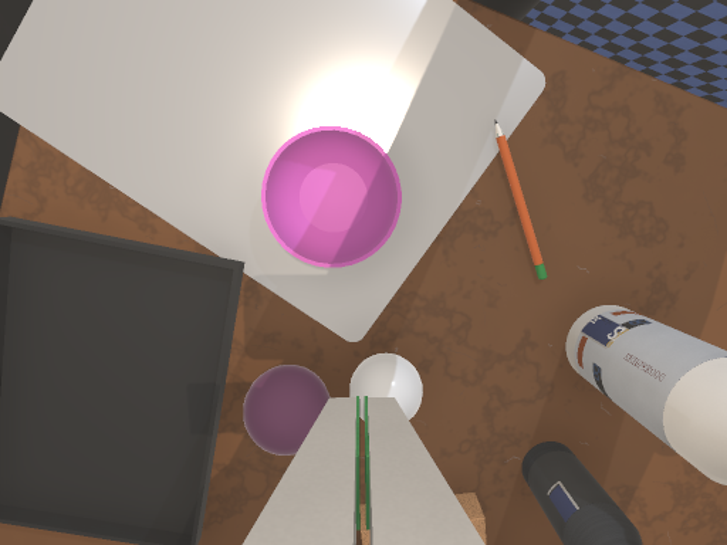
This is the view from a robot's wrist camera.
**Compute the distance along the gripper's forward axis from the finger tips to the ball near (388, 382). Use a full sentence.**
The ball near (388, 382) lies ahead of the gripper tips, along the gripper axis, by 0.216 m.

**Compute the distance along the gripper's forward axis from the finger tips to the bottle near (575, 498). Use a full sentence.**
The bottle near (575, 498) lies ahead of the gripper tips, along the gripper axis, by 0.200 m.

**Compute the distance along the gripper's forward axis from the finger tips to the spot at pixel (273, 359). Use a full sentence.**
The spot at pixel (273, 359) lies ahead of the gripper tips, along the gripper axis, by 0.266 m.

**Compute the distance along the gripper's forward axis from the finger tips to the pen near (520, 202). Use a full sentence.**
The pen near (520, 202) lies ahead of the gripper tips, along the gripper axis, by 0.260 m.

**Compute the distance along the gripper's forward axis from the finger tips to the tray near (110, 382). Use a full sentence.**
The tray near (110, 382) lies ahead of the gripper tips, along the gripper axis, by 0.261 m.

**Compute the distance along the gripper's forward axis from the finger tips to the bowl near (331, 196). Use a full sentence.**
The bowl near (331, 196) lies ahead of the gripper tips, along the gripper axis, by 0.260 m.

